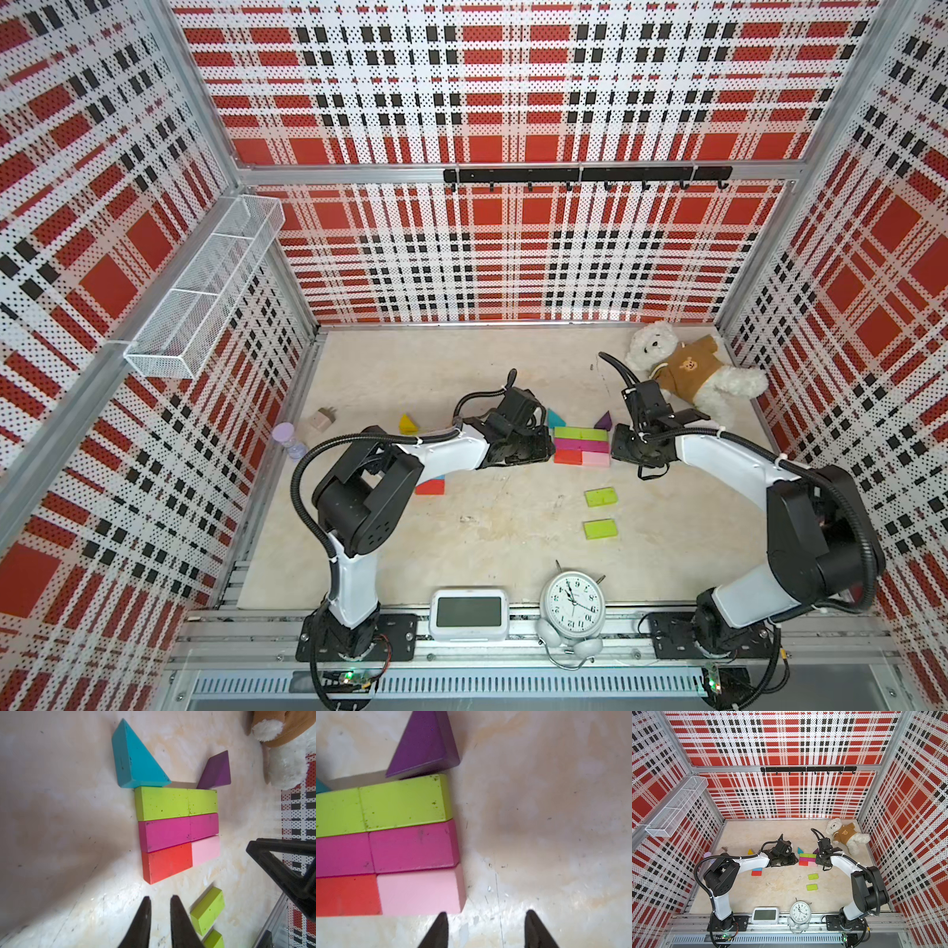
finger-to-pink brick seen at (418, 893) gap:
0.06 m
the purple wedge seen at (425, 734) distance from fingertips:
0.10 m
